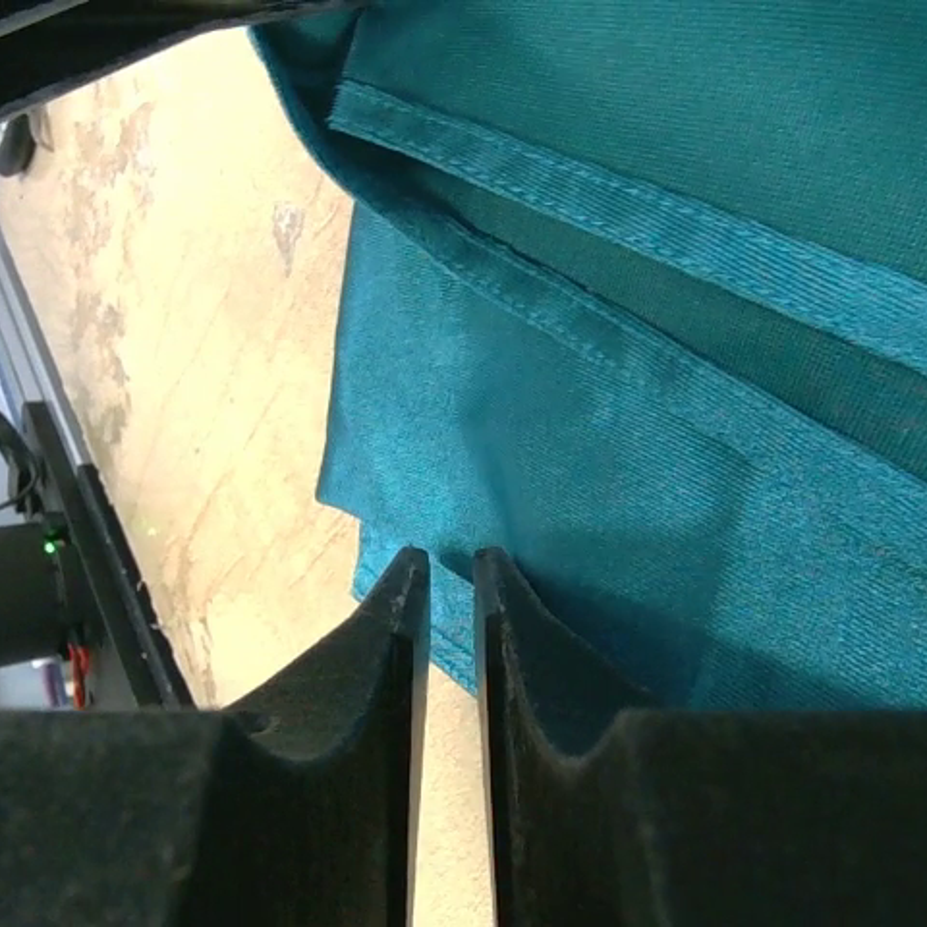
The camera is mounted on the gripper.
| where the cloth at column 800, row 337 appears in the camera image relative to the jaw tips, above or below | Above. |
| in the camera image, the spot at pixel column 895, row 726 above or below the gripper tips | Below. |
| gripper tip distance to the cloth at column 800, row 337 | 7.3 cm. |
